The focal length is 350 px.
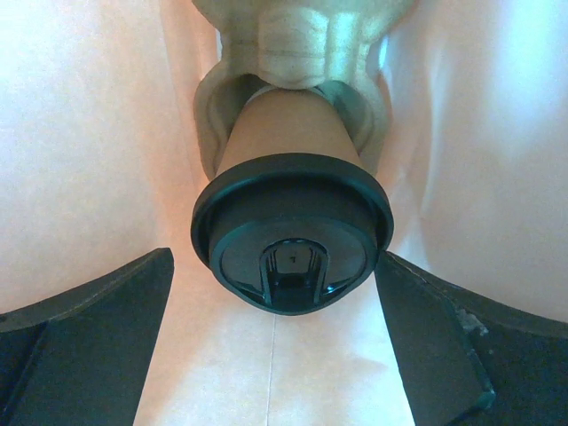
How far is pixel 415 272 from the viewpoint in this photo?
11.4cm

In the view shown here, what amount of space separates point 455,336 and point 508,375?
19 millimetres

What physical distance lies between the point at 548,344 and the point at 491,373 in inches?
0.73

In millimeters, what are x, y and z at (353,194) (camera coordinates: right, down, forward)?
(26, -7, 120)

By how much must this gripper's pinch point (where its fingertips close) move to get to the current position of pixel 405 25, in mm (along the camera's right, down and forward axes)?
(66, -114, 25)

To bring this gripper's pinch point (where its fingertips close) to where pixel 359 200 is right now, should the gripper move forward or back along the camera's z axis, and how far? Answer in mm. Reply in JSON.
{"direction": "back", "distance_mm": 28}

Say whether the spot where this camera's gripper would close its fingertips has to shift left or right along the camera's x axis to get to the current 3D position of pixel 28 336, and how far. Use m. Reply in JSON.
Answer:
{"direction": "left", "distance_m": 0.045}

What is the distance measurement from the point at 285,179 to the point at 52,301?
7.4 cm

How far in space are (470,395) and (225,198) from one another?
88 mm

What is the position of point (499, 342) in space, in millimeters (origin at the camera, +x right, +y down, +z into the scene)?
(44, 25, 68)

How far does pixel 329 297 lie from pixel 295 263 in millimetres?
25

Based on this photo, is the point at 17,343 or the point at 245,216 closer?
the point at 17,343

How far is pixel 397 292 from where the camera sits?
12.5 centimetres

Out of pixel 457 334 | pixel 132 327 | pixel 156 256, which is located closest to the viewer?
pixel 457 334

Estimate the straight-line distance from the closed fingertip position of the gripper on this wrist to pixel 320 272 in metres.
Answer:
0.03

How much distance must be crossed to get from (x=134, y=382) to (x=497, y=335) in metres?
0.10

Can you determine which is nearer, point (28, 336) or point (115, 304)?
point (28, 336)

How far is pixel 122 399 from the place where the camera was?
0.10m

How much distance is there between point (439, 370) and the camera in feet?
0.30

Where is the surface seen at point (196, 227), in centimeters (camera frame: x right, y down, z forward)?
(-2.9, 0.4, 12.4)

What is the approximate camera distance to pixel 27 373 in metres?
0.07

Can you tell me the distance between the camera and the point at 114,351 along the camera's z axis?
99 mm

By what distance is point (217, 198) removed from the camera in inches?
4.65

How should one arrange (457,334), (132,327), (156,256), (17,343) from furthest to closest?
1. (156,256)
2. (132,327)
3. (457,334)
4. (17,343)

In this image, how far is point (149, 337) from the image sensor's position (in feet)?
0.41

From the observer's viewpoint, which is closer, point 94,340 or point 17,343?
point 17,343

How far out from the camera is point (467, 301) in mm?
90
